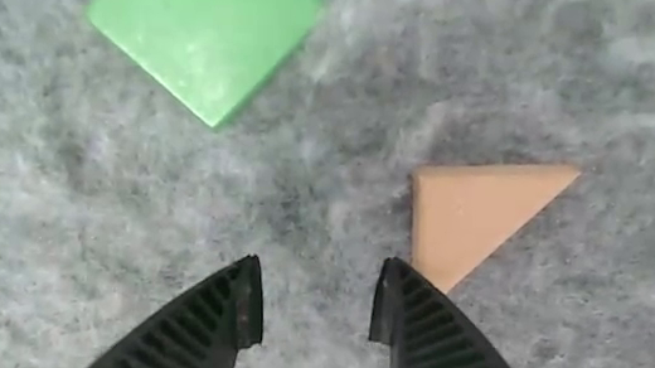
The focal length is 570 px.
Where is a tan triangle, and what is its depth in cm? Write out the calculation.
Location: (475, 212)
Edges: (450, 166), (511, 235)
Apparent span = sqrt((511 - 450)**2 + (235 - 166)**2) = 92 px
Actual span ~ 2.1 cm
Distance = focal length * actual span / apparent span = 570 * 2.1 / 92 = 13.0 cm
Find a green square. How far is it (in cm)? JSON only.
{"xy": [205, 4], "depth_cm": 11.0}
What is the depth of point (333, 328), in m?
0.14
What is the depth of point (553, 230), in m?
0.14
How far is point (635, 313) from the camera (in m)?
0.14
